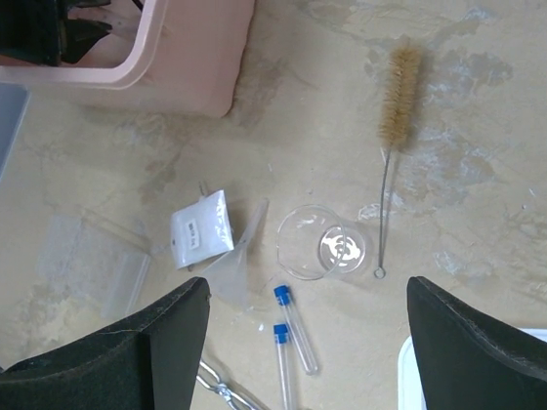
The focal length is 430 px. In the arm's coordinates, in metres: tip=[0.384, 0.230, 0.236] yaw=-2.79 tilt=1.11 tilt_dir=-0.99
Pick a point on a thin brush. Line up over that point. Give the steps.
Thin brush: at (405, 56)
Going straight down, the gripper lands at: (420, 300)
Offset right in the picture ≈ 0.002 m
Offset up in the picture ≈ 0.202 m
Picture right, in the arm's axes = (cos(yaw), sin(yaw)) = (cos(-2.79), sin(-2.79)) = (-0.939, -0.344)
Picture up, in the arm's axes = (-sin(yaw), cos(yaw)) = (0.344, -0.939)
Move = offset right * picture right + offset up * picture up = 0.002 * (-0.939, -0.344) + 0.202 * (0.344, -0.939) = (0.068, -0.190) m
New position = tip + move = (0.384, 0.230) + (0.068, -0.190) = (0.452, 0.040) m
Length of the move = sqrt(0.068^2 + (-0.190)^2) = 0.202 m
Lined up already (within 0.02 m)? 0.202 >= 0.02, so no
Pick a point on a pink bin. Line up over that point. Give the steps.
Pink bin: at (164, 68)
Going straight down, the gripper lands at: (420, 300)
Offset right in the picture ≈ -0.171 m
Offset up in the picture ≈ 0.181 m
Picture right, in the arm's axes = (cos(yaw), sin(yaw)) = (cos(-2.79), sin(-2.79)) = (-0.939, -0.344)
Picture up, in the arm's axes = (-sin(yaw), cos(yaw)) = (0.344, -0.939)
Move = offset right * picture right + offset up * picture up = -0.171 * (-0.939, -0.344) + 0.181 * (0.344, -0.939) = (0.223, -0.111) m
New position = tip + move = (0.384, 0.230) + (0.223, -0.111) = (0.607, 0.119) m
Length of the move = sqrt(0.223^2 + (-0.111)^2) = 0.249 m
Lined up already (within 0.02 m)? 0.249 >= 0.02, so no
